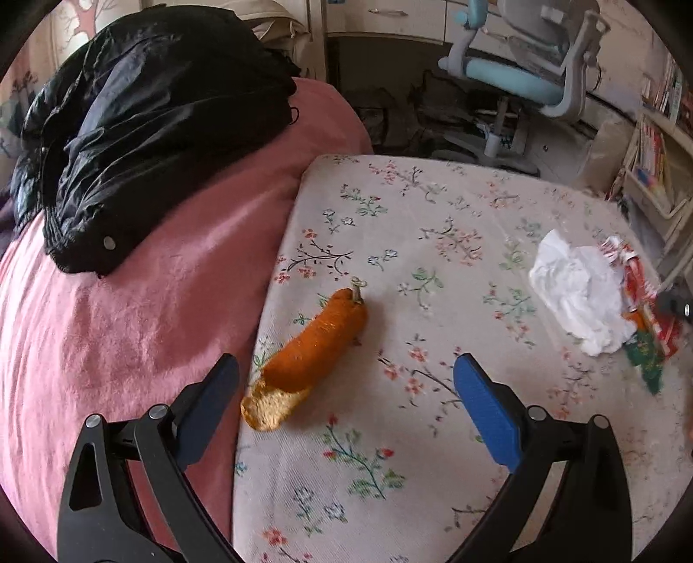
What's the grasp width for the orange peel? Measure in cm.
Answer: 2.6
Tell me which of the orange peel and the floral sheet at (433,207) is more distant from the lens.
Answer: floral sheet
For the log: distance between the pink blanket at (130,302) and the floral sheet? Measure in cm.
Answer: 24.6
